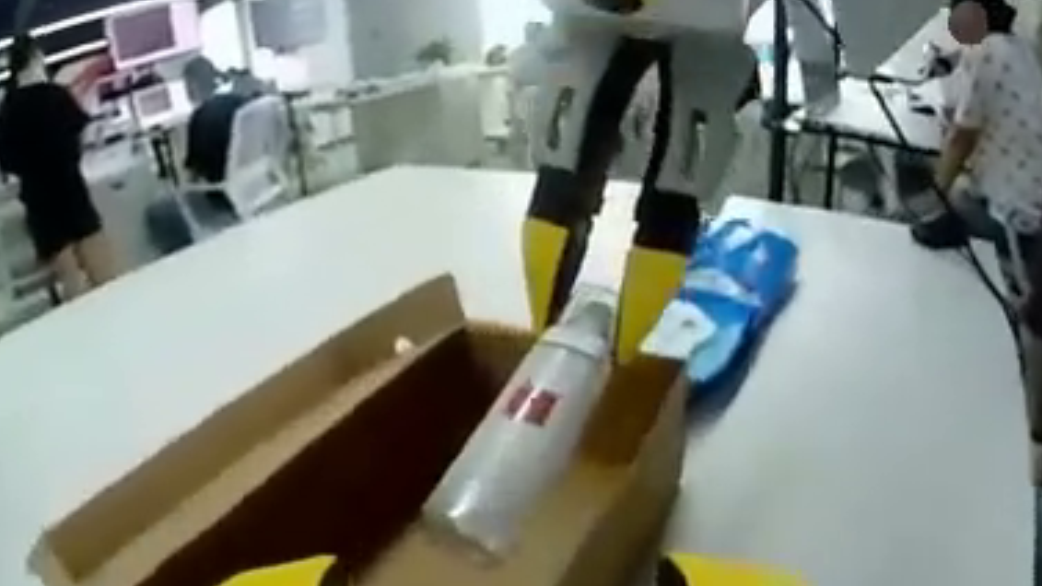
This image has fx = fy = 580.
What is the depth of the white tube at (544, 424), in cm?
19.8
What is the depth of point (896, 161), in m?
1.69
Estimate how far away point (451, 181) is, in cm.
110.8
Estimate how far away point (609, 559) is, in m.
0.24
